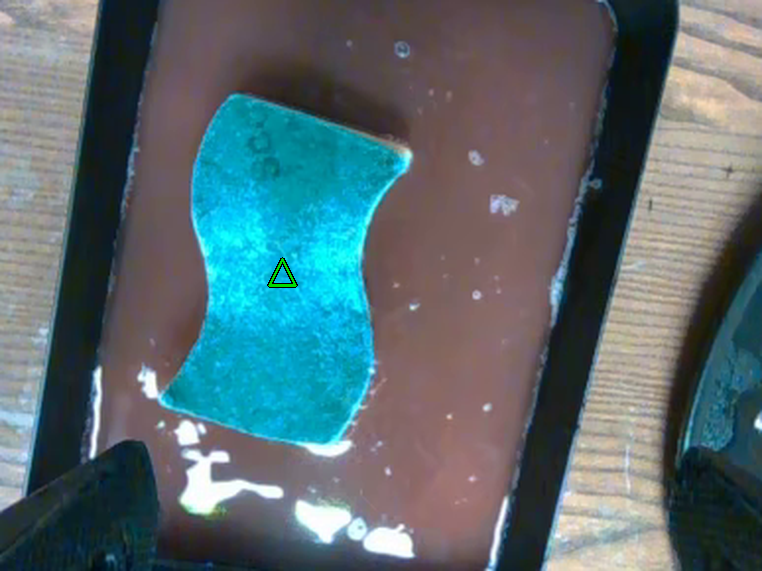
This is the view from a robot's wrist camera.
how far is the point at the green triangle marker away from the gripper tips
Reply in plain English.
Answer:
Distance from the fingertips to the point at the green triangle marker: 13.6 centimetres.
